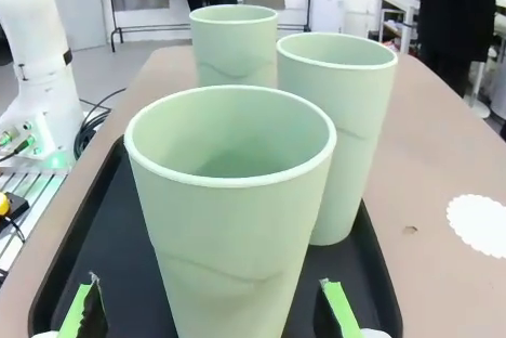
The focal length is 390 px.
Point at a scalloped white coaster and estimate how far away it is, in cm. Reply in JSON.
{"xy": [484, 223], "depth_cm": 32.0}
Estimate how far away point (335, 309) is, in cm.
11.3
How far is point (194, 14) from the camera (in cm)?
36.5
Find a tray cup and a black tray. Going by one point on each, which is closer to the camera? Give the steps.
Tray cup: pixel (230, 160), depth ≈ 21.1 cm
Black tray: pixel (105, 244), depth ≈ 33.4 cm
Depths: 21.1 < 33.4
Closer to the camera: tray cup
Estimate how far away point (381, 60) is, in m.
0.26
